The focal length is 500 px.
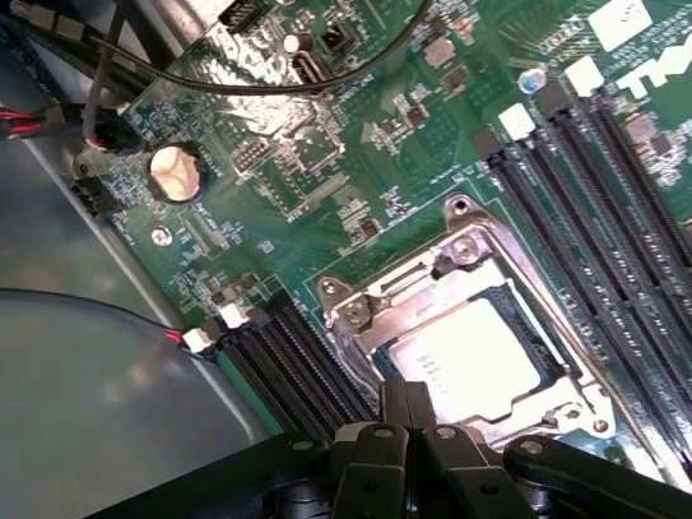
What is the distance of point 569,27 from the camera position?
5.61 inches

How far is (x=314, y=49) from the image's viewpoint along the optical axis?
0.534ft

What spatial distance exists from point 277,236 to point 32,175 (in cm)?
9.4

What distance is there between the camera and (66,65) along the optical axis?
208 mm

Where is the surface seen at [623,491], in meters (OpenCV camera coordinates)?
(0.048, 0.040, 0.083)

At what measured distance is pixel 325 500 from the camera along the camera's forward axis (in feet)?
0.332

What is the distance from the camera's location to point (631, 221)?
0.151m

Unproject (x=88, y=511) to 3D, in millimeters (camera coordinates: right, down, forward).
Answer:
(-74, 72, 145)

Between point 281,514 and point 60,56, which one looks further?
point 60,56

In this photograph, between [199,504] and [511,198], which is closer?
[199,504]

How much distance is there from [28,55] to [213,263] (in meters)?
0.115

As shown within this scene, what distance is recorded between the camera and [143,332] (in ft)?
0.639

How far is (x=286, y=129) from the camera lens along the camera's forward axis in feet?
0.573

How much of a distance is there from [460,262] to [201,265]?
101mm

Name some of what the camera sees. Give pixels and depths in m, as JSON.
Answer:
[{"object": "green board", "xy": [380, 117], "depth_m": 0.165}, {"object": "cpu", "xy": [474, 361], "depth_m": 0.174}]

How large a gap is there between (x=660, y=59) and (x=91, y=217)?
0.664 ft

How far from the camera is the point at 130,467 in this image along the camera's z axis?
16.2 cm
